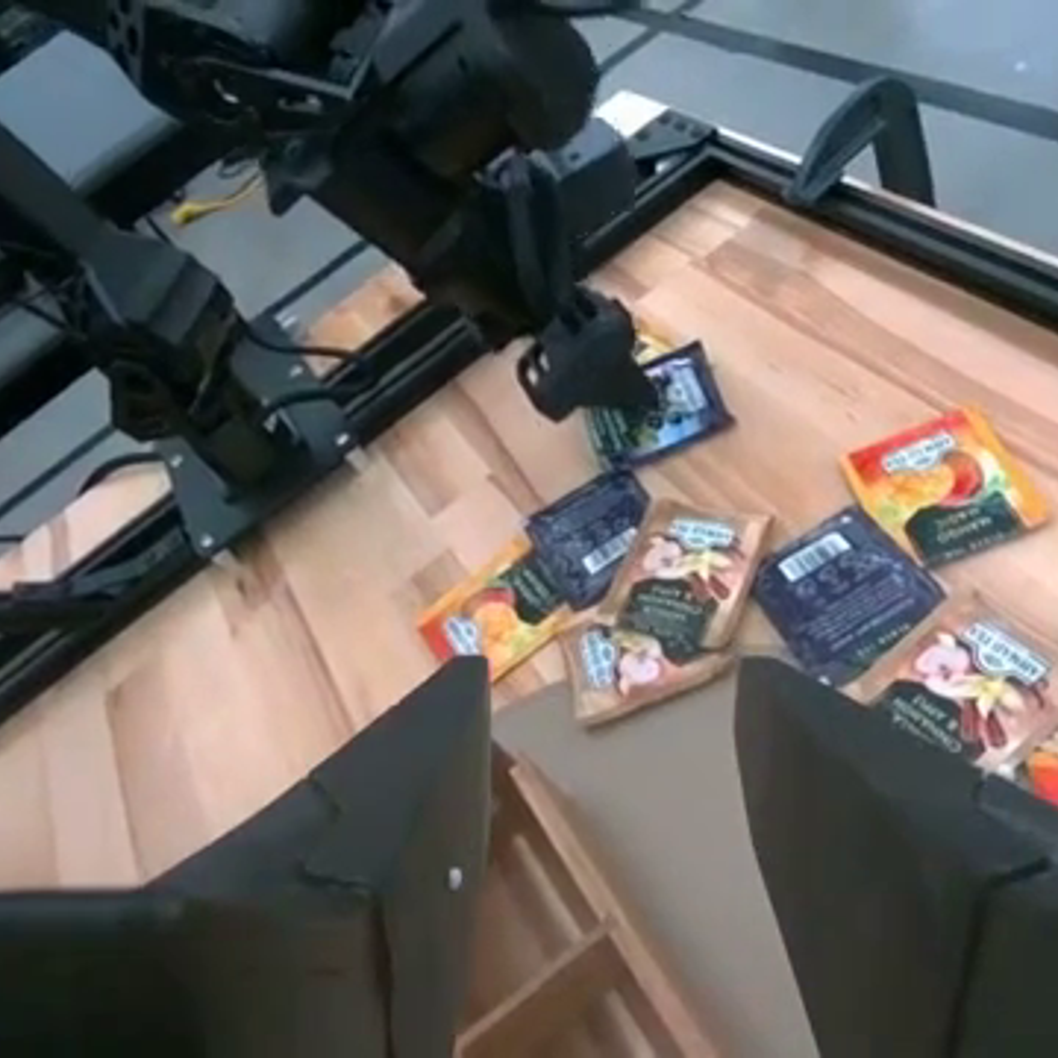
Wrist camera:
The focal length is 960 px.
Wider than 4 cm? I mean the orange square tea packet at pixel (x=941, y=486). (Y/N)
Y.
With the gripper opened to 4 cm, will the dark blue tea packet at pixel (x=844, y=592) fit between the fingers? (Y/N)
N.
Camera-to-dark blue tea packet at pixel (x=844, y=592) range? Answer in a sentence.
I'd estimate 40.7 cm.
